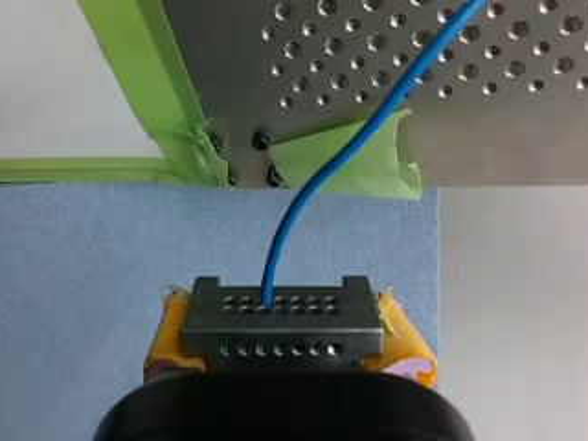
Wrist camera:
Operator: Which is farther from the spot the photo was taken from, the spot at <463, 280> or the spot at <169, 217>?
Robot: The spot at <463, 280>
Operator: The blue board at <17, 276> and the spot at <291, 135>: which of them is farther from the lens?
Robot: The blue board at <17, 276>
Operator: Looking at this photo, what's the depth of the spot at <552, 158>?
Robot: 301 mm
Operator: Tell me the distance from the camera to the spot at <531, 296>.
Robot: 524 mm
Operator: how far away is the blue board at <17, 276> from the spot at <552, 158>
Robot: 419 mm
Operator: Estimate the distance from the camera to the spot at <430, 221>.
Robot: 411 mm
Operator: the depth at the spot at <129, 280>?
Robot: 467 mm
